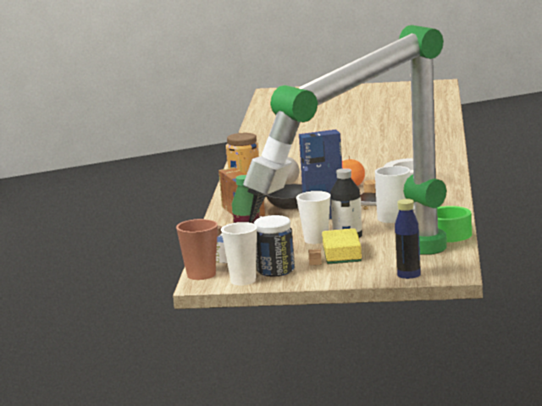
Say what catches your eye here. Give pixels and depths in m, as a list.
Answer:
- cup (199, 247): 3.121 m

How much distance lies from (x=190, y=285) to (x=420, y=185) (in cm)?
49.2

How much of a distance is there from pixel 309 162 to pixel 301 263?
296 mm

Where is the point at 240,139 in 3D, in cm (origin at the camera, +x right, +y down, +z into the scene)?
(-6.7, -14.1, 360.6)

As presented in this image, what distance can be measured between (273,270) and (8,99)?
11.025ft

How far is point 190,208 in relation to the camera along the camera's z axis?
5.79 meters

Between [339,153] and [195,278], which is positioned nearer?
[195,278]

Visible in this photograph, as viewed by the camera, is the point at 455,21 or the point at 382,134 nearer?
the point at 382,134

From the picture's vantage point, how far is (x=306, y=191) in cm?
343.1

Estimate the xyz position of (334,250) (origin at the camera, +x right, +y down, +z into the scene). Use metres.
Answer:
(0.125, 0.094, 3.177)

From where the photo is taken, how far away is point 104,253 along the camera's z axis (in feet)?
17.62

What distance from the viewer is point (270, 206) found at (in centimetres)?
358.0

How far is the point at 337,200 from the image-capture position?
3298 millimetres

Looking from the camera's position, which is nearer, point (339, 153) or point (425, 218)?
point (425, 218)

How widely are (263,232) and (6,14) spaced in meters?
3.33

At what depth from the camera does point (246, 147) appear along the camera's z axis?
142.12 inches

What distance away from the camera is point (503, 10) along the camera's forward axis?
22.776 ft

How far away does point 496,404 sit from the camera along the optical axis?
4.02 m
